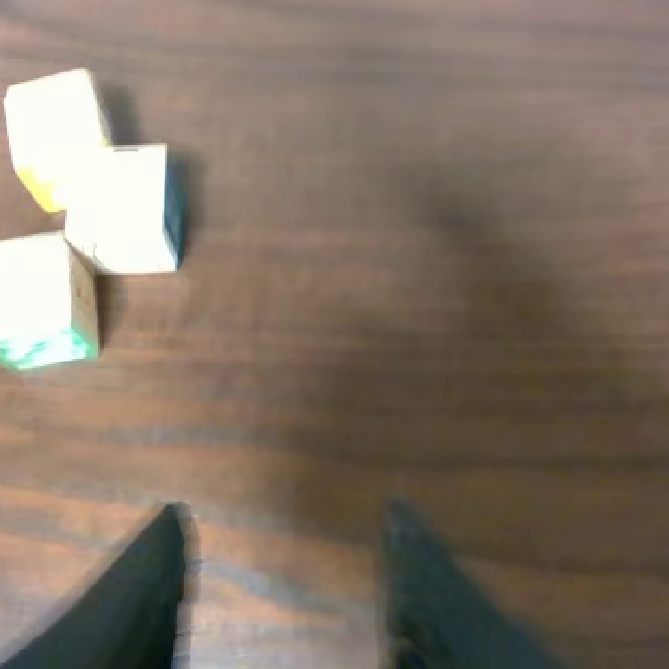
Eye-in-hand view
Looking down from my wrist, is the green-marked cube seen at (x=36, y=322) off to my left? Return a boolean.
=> True
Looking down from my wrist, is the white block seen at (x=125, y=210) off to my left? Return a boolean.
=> True
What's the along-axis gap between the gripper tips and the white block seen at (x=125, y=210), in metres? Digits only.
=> 0.114
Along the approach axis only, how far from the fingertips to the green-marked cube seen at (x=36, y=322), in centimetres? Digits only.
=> 8.8
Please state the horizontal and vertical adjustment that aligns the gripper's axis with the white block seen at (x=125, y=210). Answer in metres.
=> left: 0.046 and up: 0.028
